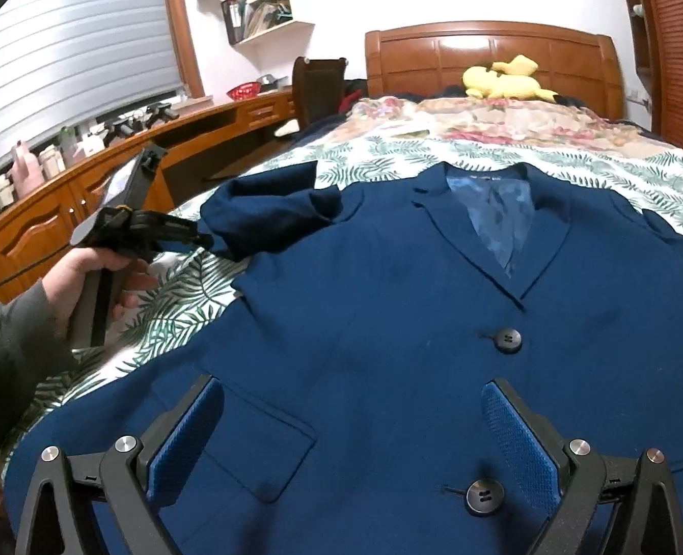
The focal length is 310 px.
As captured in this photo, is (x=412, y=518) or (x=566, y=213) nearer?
(x=412, y=518)

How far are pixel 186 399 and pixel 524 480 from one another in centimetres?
10.8

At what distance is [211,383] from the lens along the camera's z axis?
0.328 ft

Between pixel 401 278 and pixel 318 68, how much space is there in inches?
49.25

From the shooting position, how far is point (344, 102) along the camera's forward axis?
1.421 metres

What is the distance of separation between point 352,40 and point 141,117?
129.7cm

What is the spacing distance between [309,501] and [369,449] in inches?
1.56

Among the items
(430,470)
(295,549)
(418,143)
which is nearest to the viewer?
(295,549)

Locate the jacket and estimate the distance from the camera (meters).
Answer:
(412, 317), 0.214 meters

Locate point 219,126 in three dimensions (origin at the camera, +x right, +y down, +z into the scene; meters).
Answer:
(-0.597, -0.737, 1.319)

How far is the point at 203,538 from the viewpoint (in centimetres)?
10.0

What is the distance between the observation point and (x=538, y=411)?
131 mm

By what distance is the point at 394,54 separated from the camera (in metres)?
1.431

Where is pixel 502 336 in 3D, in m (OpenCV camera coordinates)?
(0.103, 0.037, 0.179)

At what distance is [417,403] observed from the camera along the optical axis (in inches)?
6.11

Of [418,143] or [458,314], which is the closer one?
[458,314]

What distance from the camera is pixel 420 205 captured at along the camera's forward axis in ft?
1.248

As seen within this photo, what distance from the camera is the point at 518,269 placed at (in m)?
0.242
